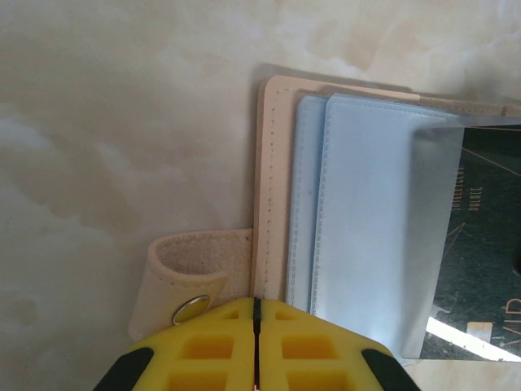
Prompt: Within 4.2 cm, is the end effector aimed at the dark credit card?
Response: No.

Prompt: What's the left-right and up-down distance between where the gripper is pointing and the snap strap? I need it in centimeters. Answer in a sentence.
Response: The horizontal and vertical correction to target the snap strap is 1.6 cm to the left and 2.1 cm up.

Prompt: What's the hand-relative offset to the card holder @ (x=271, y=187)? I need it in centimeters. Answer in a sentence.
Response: Relative to the gripper's fingertips, the card holder is positioned 0.4 cm to the right, 3.5 cm up and 1.2 cm forward.

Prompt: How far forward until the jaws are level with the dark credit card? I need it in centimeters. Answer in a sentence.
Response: Moving straight along its axis, the tool tip reaches the level of the dark credit card after 2.1 cm.

